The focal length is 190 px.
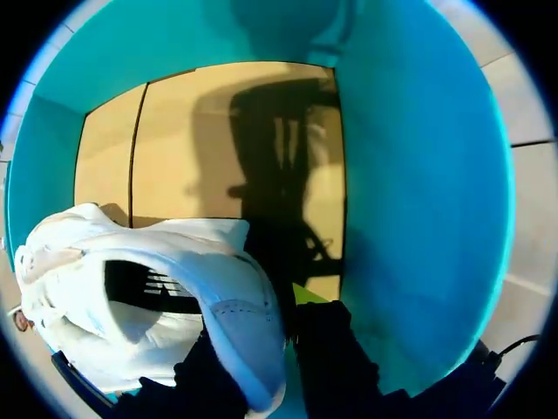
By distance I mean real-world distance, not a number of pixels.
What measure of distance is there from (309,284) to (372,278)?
0.07 metres

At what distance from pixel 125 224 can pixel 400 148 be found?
0.791ft

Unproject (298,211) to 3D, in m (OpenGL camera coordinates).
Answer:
(0.018, 0.002, -0.154)

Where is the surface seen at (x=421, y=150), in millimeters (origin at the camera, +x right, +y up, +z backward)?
(65, 28, -61)

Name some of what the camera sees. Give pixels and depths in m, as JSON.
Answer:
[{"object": "brown cardboard floor", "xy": [173, 147], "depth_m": 0.146}]

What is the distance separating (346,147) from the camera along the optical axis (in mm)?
146

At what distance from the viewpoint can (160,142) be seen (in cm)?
14.5

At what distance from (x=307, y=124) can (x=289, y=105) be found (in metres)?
0.03

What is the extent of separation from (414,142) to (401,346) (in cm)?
10.4

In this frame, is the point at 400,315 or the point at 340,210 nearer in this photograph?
the point at 400,315

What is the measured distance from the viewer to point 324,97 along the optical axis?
0.15 metres

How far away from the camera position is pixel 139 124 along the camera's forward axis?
0.464ft

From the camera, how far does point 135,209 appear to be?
0.482 ft

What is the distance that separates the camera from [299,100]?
0.15 m

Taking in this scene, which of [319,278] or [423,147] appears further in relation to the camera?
[319,278]

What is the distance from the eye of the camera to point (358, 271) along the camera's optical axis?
0.13m

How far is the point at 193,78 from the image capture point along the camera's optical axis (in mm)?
141

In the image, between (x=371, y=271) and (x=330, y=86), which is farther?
(x=330, y=86)
